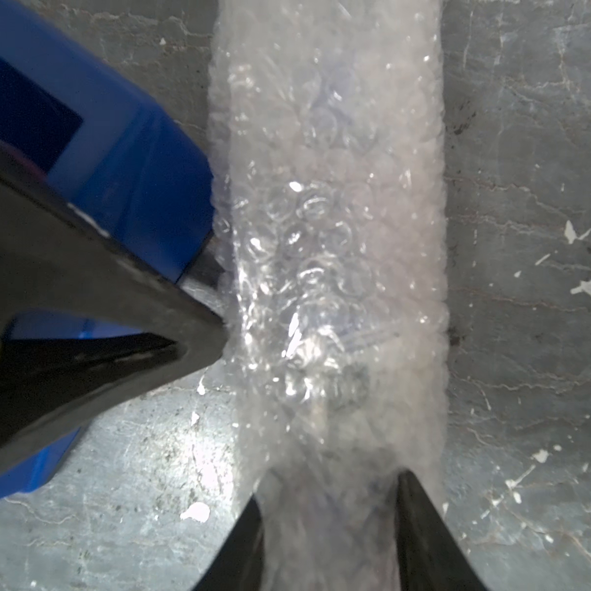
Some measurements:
The alignment correction needed for the bubble wrap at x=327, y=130 in the end effector's frame is 5 millimeters left and 85 millimeters up.
The remaining forward travel before the fingers are even with the bubble wrap is 31 millimeters.
